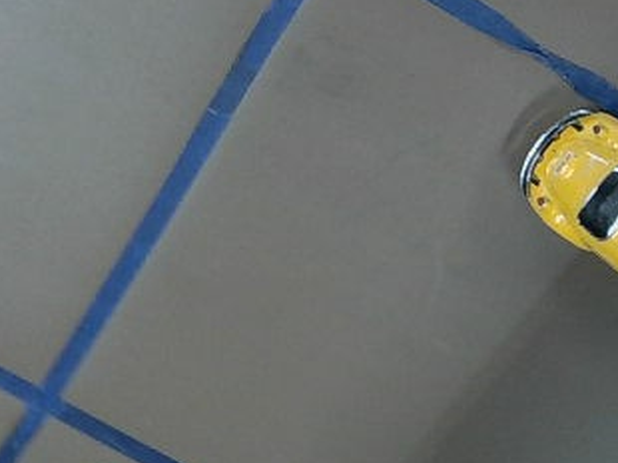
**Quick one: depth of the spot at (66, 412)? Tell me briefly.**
About 16.6 inches from the camera.

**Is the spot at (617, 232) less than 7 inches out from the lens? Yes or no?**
no

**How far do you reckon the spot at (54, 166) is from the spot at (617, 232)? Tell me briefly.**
I'd say 8.7 inches.

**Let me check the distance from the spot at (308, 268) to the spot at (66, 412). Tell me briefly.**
5.1 inches or so.

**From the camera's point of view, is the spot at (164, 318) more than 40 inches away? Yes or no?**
no

